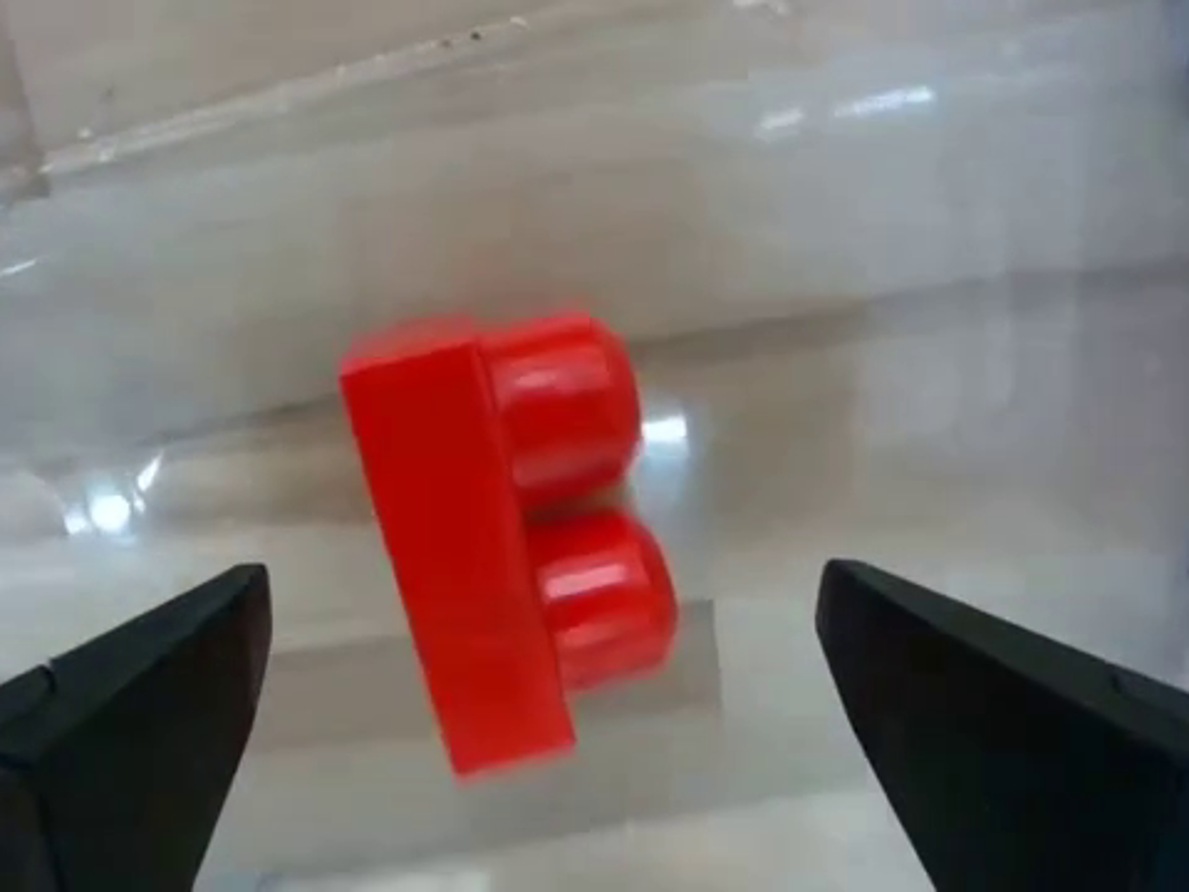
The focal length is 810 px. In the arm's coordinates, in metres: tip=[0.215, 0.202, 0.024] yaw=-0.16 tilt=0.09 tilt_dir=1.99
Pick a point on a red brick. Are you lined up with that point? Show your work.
Red brick: at (509, 533)
Spot straight below the gripper: (551, 589)
Offset right in the image ≈ -0.006 m
Offset up in the image ≈ 0.010 m
Image right, in the arm's axes = (cos(yaw), sin(yaw)) = (cos(-0.16), sin(-0.16)) = (0.987, -0.159)
Image up, in the arm's axes = (-sin(yaw), cos(yaw)) = (0.159, 0.987)
Move = offset right × image right + offset up × image up = -0.006 × (0.987, -0.159) + 0.010 × (0.159, 0.987) = (-0.004, 0.011) m
Target = tip + move = (0.215, 0.202) + (-0.004, 0.011) = (0.211, 0.213) m
Distance to move = √((-0.004)² + 0.011²) = 0.012 m
Lined up (within 0.02 m)? 0.012 < 0.02, so yes
